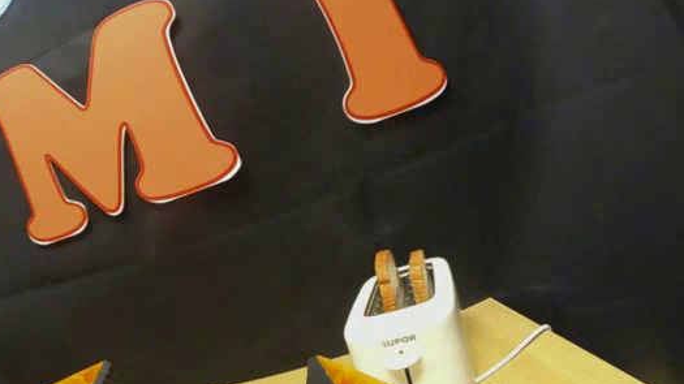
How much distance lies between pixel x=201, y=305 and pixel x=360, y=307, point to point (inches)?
Just about 9.2 inches.

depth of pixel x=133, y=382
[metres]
Roughly 0.554 metres.

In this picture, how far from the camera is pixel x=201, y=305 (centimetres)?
55.0 centimetres or so.

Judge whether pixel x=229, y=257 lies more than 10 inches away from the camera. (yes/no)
yes

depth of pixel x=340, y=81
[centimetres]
53.5 centimetres from the camera.

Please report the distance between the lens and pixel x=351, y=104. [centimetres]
The depth is 54.1 centimetres.

